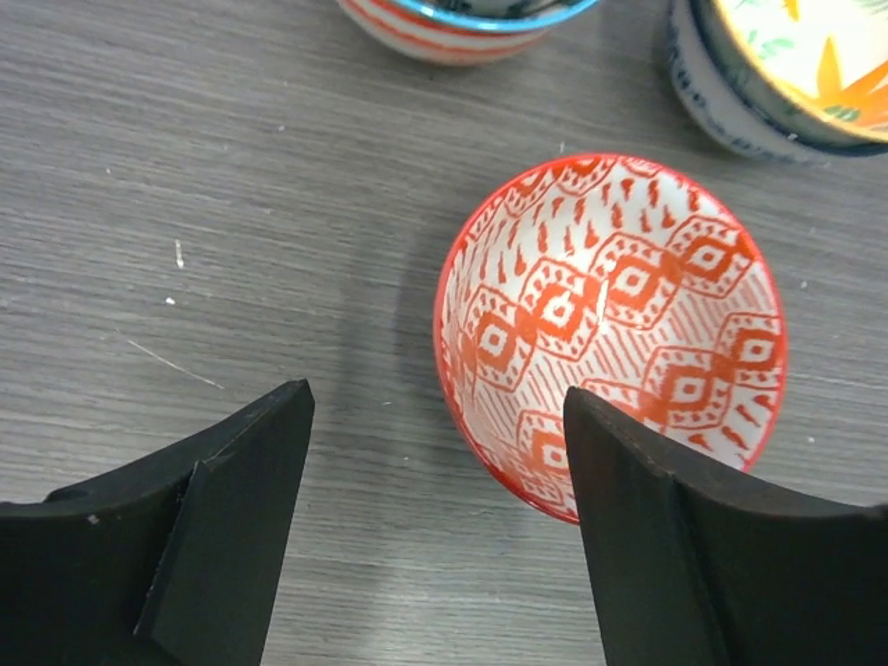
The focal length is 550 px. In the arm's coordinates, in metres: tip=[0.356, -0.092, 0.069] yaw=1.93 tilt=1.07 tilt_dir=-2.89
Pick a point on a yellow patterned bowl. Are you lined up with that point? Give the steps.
Yellow patterned bowl: pixel (806, 61)
Spot straight below the gripper: (407, 406)
Offset right in the image: about 0.169 m
Offset up in the image: about 0.152 m
Image right, in the arm's axes = (cos(yaw), sin(yaw)) = (cos(1.93), sin(1.93)) = (-0.352, 0.936)
Image up, in the arm's axes = (-sin(yaw), cos(yaw)) = (-0.936, -0.352)
Move = offset right * image right + offset up * image up = 0.169 * (-0.352, 0.936) + 0.152 * (-0.936, -0.352) = (-0.202, 0.105) m
Goal = tip + move = (0.356, -0.092) + (-0.202, 0.105) = (0.154, 0.013) m
Distance to move = sqrt((-0.202)^2 + 0.105^2) = 0.228 m
Lined up (within 0.02 m)? 0.228 >= 0.02, so no
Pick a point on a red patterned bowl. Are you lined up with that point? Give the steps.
Red patterned bowl: pixel (602, 276)
Spot straight below the gripper: (407, 406)
Offset right in the image: about 0.074 m
Offset up in the image: about 0.051 m
Image right, in the arm's axes = (cos(yaw), sin(yaw)) = (cos(1.93), sin(1.93)) = (-0.352, 0.936)
Image up, in the arm's axes = (-sin(yaw), cos(yaw)) = (-0.936, -0.352)
Move = offset right * image right + offset up * image up = 0.074 * (-0.352, 0.936) + 0.051 * (-0.936, -0.352) = (-0.074, 0.051) m
Goal = tip + move = (0.356, -0.092) + (-0.074, 0.051) = (0.282, -0.041) m
Distance to move = sqrt((-0.074)^2 + 0.051^2) = 0.090 m
Lined up (within 0.02 m)? 0.090 >= 0.02, so no
